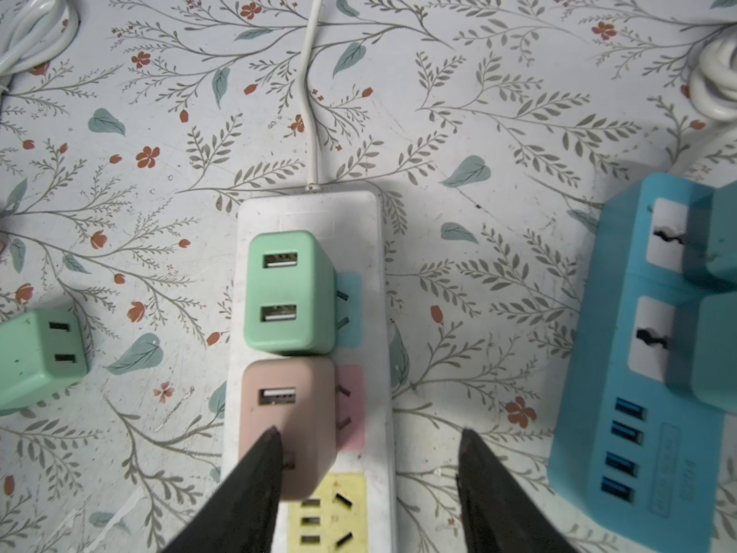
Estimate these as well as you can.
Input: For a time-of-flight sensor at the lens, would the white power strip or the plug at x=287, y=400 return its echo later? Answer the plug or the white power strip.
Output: the white power strip
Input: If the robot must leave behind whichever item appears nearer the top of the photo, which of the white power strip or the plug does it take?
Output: the plug
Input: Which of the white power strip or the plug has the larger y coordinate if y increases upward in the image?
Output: the white power strip
